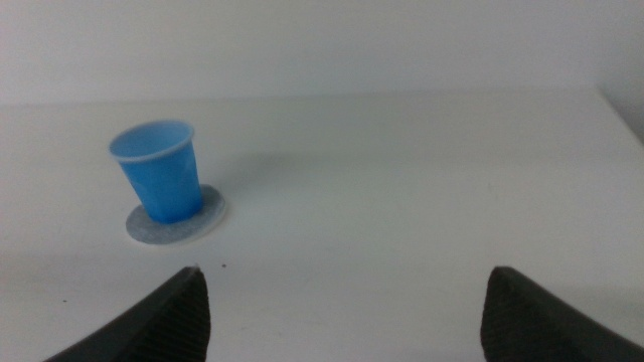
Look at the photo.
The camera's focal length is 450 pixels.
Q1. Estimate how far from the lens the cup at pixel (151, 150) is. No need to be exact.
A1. 0.39 metres

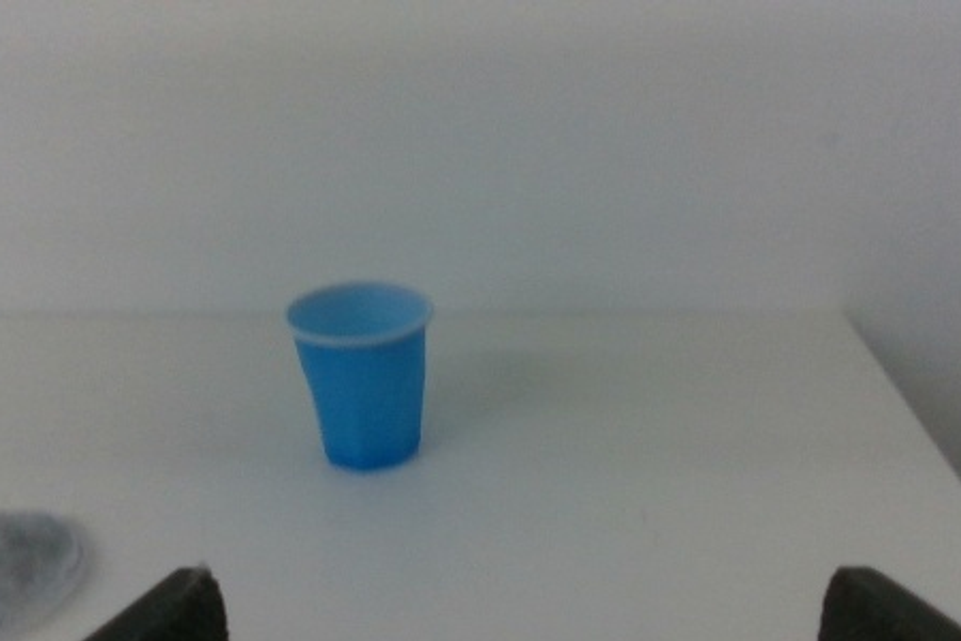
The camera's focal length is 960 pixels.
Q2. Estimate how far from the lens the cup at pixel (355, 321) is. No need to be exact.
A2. 0.49 metres

